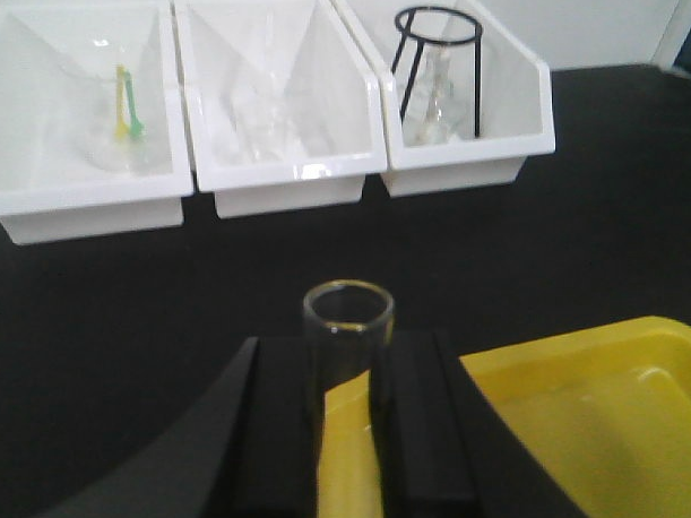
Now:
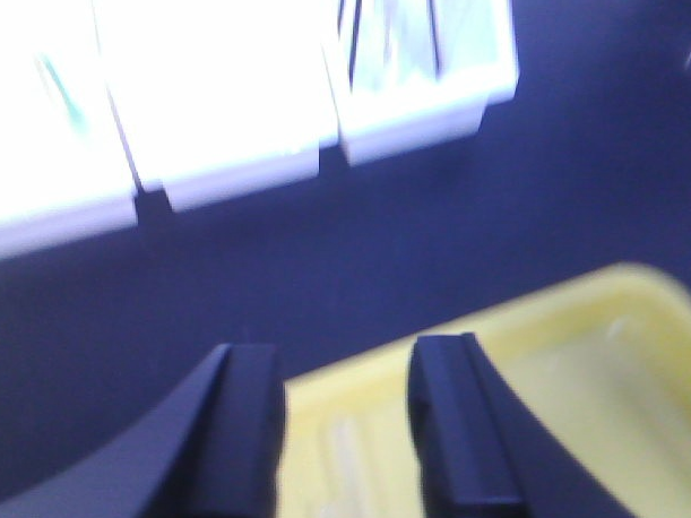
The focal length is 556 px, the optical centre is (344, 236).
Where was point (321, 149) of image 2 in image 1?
[368, 175]
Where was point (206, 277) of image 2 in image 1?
[245, 281]
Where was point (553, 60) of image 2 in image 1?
[587, 130]
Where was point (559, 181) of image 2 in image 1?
[592, 237]
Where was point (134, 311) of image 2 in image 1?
[171, 303]
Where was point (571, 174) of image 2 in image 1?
[604, 232]
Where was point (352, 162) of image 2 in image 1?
[393, 193]
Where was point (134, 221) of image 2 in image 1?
[180, 220]
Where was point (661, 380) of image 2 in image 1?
out of view
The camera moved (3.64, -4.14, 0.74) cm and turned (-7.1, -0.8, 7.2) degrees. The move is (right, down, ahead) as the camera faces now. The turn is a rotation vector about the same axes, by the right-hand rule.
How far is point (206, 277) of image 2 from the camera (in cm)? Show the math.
Match in image 1: (245, 281)
Lens distortion: small
With the camera's turn undone = (245, 281) rotated by (7.1, 0.8, -7.2) degrees = (255, 224)
Parallax in y = 224 - 277 = -53 px
Pixels from centre = 224 - 236 = -12 px
Depth = (focal length * move down - pixels from centre * move ahead) / parallax = (556 * (-4.14) - (-12) * 0.74) / (-53) = (-2301.84 - (-8.88)) / (-53) = -2292.96 / (-53) = 43.3 cm
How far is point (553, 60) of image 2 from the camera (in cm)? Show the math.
Match in image 1: (587, 130)
Lens distortion: small
With the camera's turn undone = (587, 130) rotated by (7.1, 0.8, -7.2) degrees = (585, 24)
Parallax in y = 24 - 60 = -36 px
Pixels from centre = 24 - 236 = -212 px
Depth = (focal length * move down - pixels from centre * move ahead) / parallax = (556 * (-4.14) - (-212) * 0.74) / (-36) = (-2301.84 - (-156.88)) / (-36) = -2144.96 / (-36) = 59.6 cm
